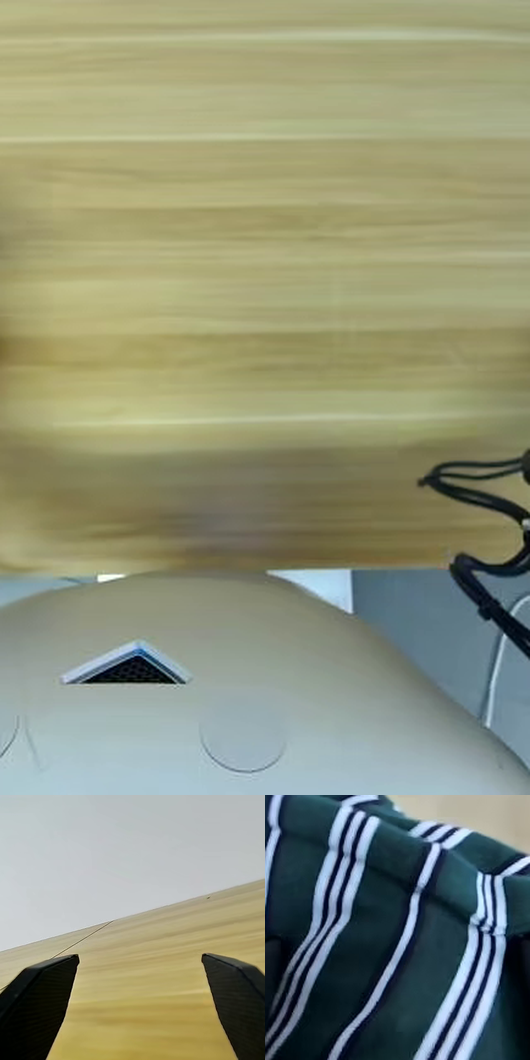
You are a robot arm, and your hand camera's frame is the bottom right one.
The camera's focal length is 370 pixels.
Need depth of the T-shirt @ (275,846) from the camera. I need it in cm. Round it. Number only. 10
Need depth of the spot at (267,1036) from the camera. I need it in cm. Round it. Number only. 9
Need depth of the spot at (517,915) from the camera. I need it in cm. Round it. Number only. 10
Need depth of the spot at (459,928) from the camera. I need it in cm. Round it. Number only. 9
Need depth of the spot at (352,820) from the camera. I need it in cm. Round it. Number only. 10
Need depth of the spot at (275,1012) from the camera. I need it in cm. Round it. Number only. 9
